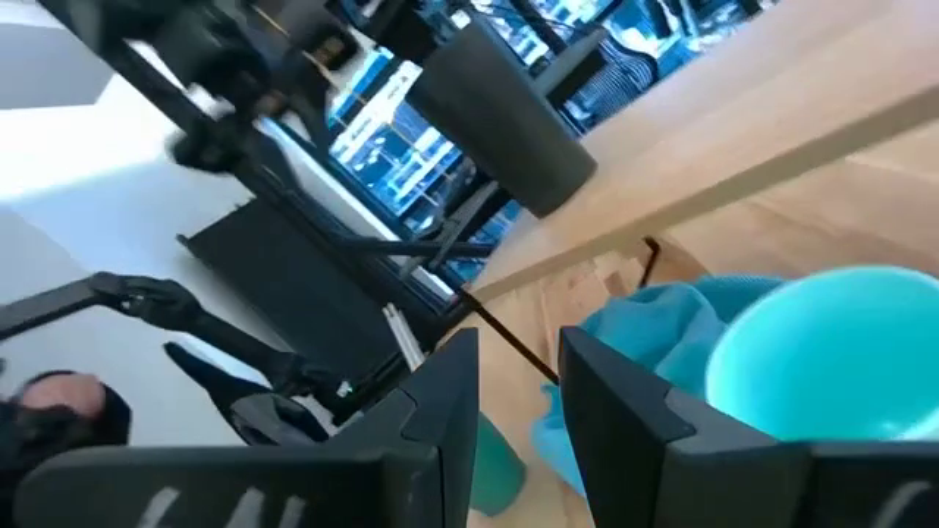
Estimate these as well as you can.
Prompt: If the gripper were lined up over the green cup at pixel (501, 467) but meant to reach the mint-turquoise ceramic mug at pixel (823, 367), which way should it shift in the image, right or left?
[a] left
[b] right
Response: [b]

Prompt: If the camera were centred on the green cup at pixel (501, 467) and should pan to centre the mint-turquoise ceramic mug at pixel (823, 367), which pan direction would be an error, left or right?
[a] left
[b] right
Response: [a]

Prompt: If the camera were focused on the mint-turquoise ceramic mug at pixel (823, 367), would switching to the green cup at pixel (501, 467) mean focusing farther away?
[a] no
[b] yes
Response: [b]

